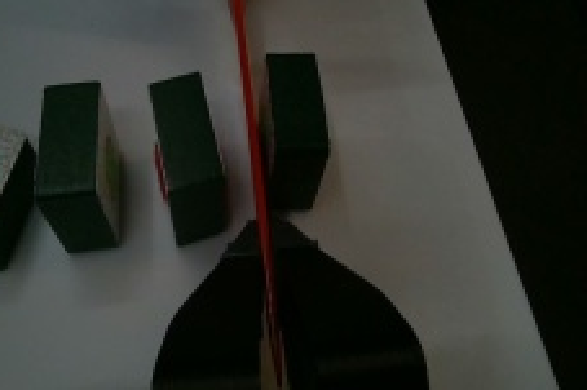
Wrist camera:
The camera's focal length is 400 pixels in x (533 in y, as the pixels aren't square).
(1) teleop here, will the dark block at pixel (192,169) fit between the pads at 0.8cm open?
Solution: No
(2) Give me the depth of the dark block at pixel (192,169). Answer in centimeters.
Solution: Around 12.9cm
